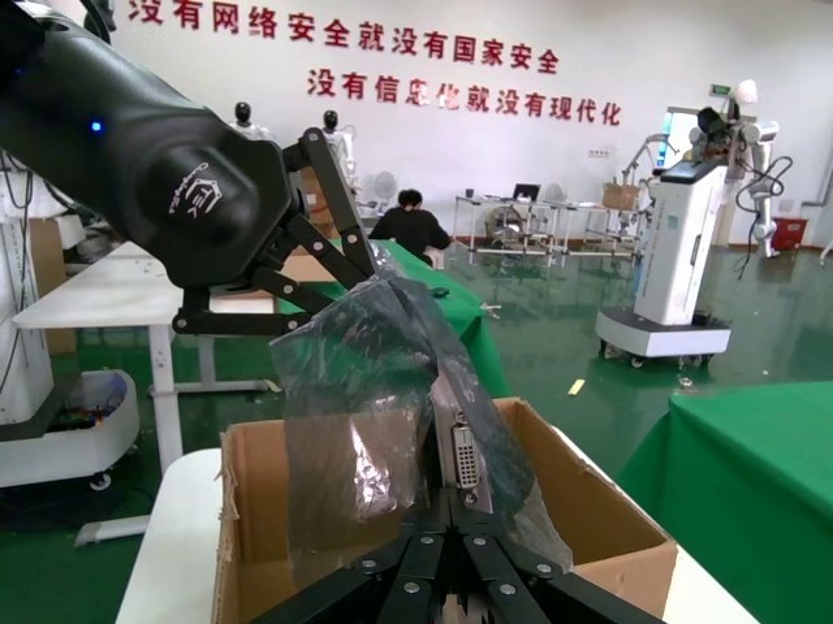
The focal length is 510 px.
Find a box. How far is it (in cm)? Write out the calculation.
Pixel: (620, 198)
Opposite edges: (603, 195), (636, 198)
Apparent size = sqrt((636 - 603)**2 + (198 - 195)**2) = 33 px
Real size ~ 36.4 cm
Distance from the camera = focal length * real size / apparent size = 510 * 36.4 / 33 = 562.5 cm
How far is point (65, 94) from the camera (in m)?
0.21
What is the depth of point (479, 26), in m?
5.29
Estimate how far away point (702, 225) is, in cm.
276.8
